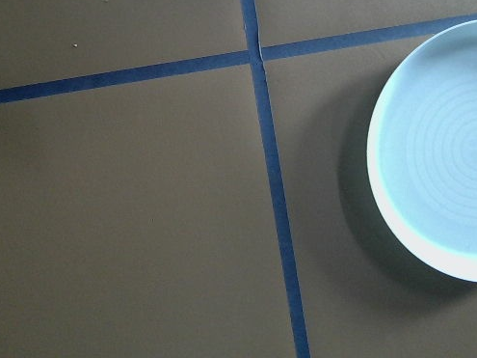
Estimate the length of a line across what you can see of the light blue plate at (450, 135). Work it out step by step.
Real size ≈ 17.1 cm
Edges: (450, 28), (450, 274)
Size in pixels = 274 - 28 = 246 px
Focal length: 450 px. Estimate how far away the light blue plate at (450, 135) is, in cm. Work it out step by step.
Distance = focal length * real size / size in pixels = 450 * 17.1 / 246 = 31.3 cm
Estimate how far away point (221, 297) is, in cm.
33.7
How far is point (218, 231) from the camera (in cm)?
33.6
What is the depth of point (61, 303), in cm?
33.5
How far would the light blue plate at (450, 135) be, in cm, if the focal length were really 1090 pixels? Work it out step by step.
Distance = focal length * real size / size in pixels = 1090 * 17.1 / 246 = 75.8 cm
